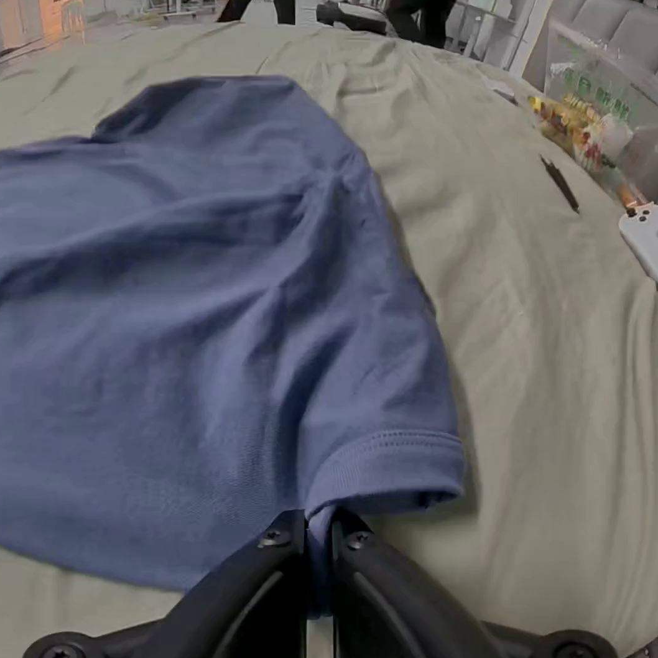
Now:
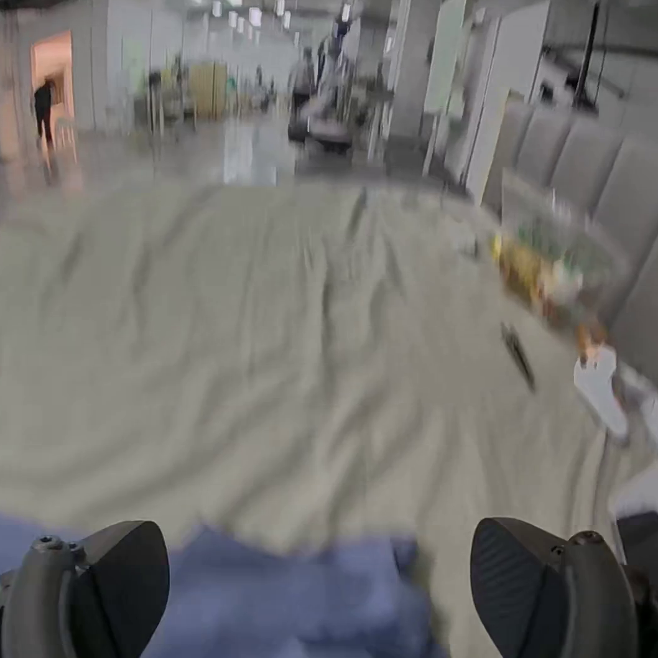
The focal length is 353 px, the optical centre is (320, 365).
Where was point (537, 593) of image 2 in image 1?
on the gripper
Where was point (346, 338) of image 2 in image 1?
[361, 118]
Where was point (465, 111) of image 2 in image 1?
[512, 14]
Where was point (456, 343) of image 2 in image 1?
[489, 149]
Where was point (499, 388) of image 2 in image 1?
[539, 197]
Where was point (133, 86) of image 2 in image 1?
out of view
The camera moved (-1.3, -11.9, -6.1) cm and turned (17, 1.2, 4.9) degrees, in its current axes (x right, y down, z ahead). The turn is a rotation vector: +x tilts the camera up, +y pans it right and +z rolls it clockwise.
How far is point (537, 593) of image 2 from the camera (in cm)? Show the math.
Same point in image 1: it moves with the camera, so can't triangulate
Depth ≈ 6.3 cm
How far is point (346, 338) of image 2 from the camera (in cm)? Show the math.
Same point in image 1: (361, 118)
Lens distortion: too large to triangulate
Depth ≈ 41.7 cm
